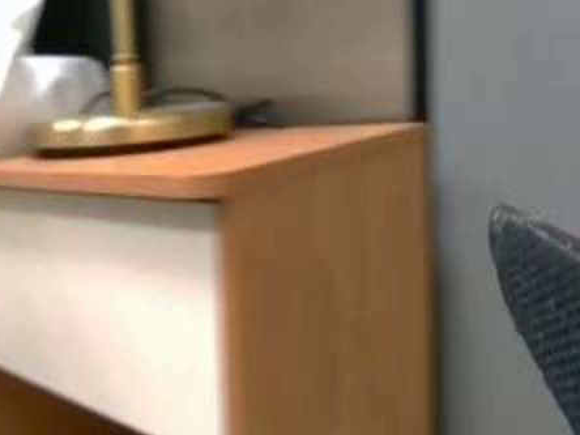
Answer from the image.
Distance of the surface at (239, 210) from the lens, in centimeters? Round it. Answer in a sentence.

I'd say 43 cm.

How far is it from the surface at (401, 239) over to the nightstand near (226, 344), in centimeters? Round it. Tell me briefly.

Roughly 26 cm in a straight line.

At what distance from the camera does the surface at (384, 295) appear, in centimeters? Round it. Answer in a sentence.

It's roughly 63 cm from the lens.

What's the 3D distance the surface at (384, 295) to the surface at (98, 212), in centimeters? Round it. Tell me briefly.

Looks like 28 cm.

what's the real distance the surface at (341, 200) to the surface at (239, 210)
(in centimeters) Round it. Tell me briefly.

Looks like 14 cm.

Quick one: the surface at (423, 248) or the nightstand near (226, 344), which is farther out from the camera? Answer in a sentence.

It's the surface at (423, 248).

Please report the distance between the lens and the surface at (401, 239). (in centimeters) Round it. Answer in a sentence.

That's 65 cm.

